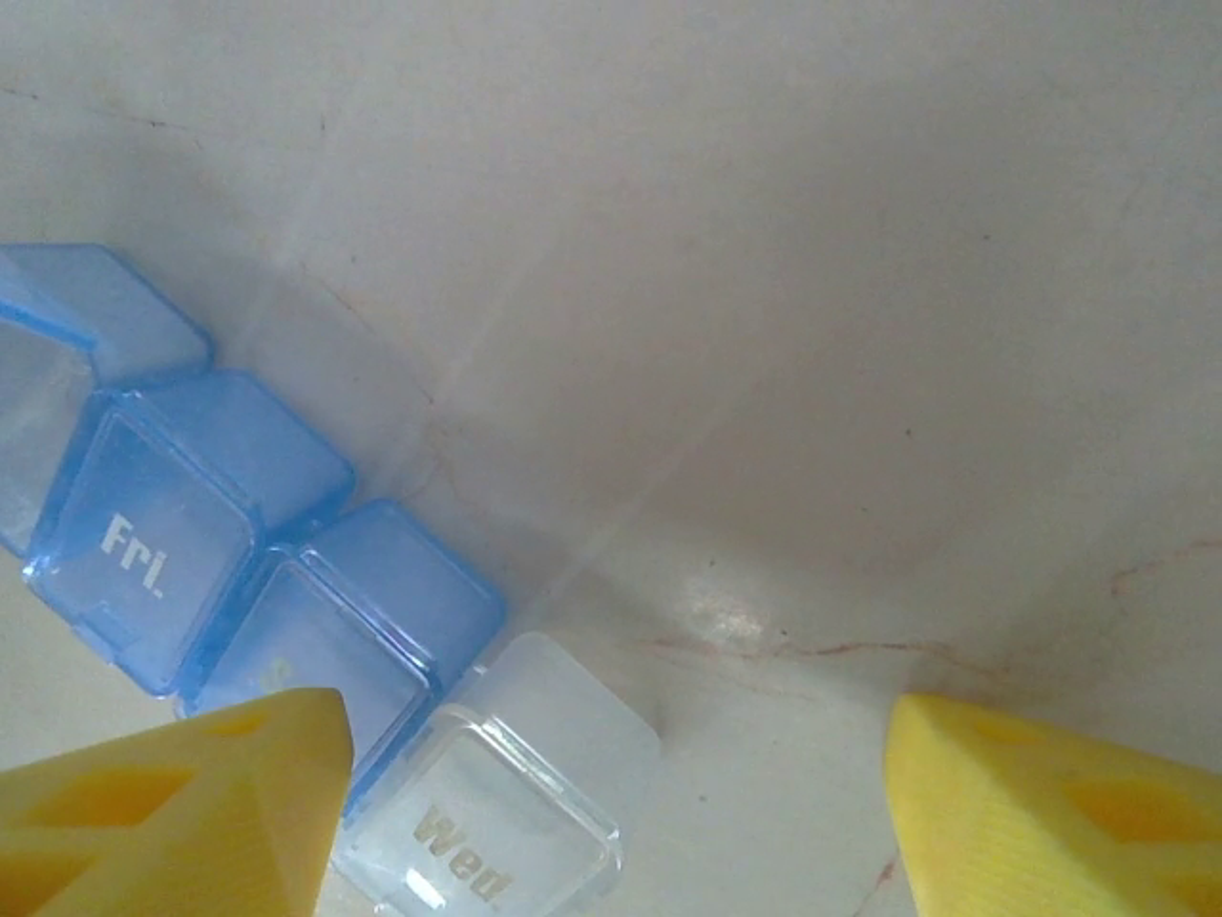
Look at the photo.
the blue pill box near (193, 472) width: 3.0 cm.
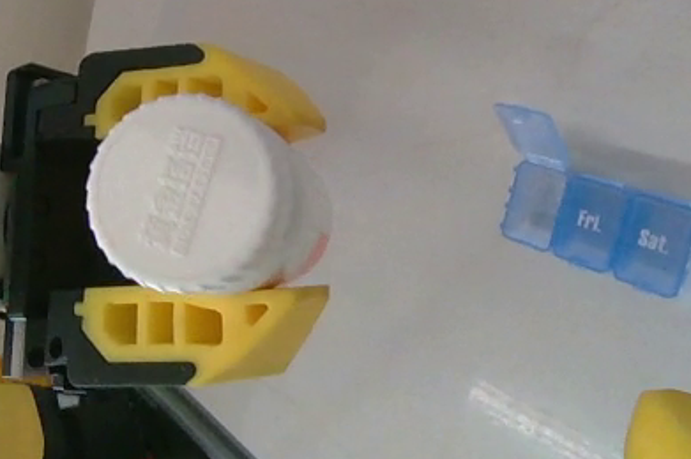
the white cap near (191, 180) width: 4.3 cm.
